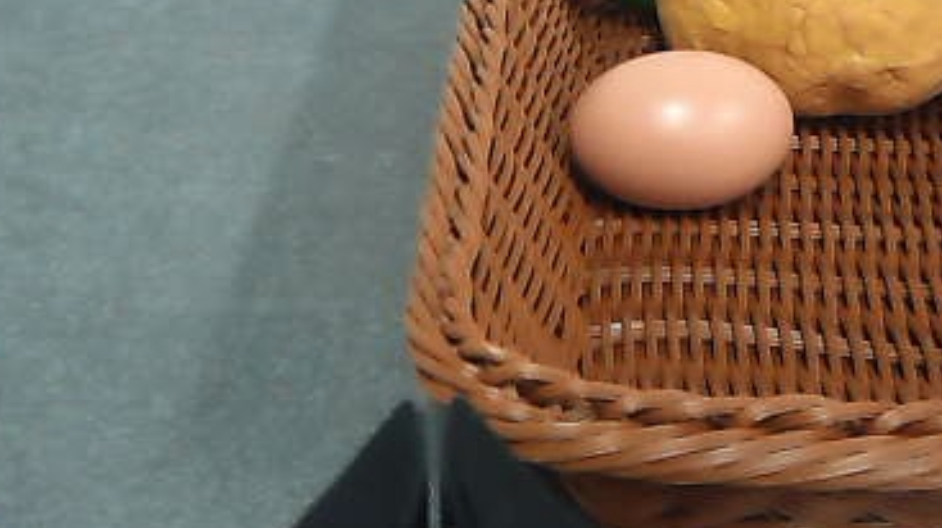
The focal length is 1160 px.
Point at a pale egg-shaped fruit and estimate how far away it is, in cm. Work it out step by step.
Location: (681, 129)
Endpoints: (571, 130), (791, 130)
Apparent size = 791 − 571 = 220 px
Actual size ≈ 5.8 cm
Depth = focal length × actual size ÷ apparent size = 1160 × 5.8 ÷ 220 = 30.6 cm
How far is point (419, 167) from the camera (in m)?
0.36
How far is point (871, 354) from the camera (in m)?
0.28
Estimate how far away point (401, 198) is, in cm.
35.2
